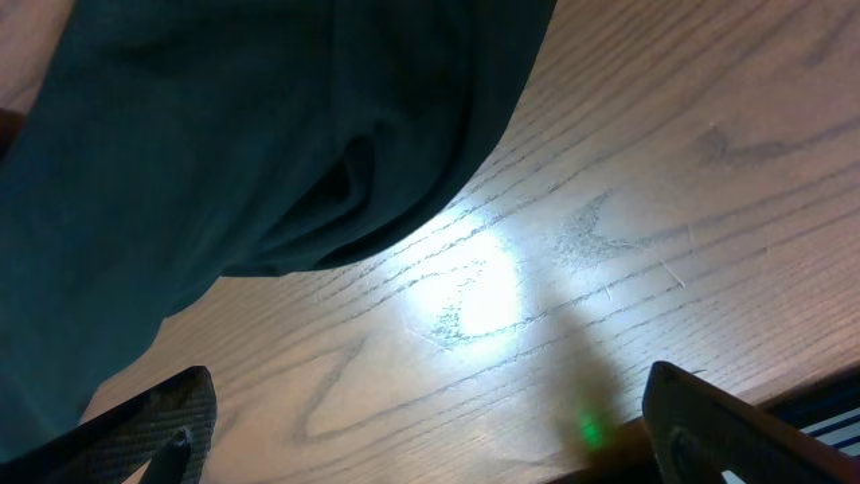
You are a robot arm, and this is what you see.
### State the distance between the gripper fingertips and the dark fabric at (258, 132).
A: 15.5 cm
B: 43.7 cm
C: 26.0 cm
A

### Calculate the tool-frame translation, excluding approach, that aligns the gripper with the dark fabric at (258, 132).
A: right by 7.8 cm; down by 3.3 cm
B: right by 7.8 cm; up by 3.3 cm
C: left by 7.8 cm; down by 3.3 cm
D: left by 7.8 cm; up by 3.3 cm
D

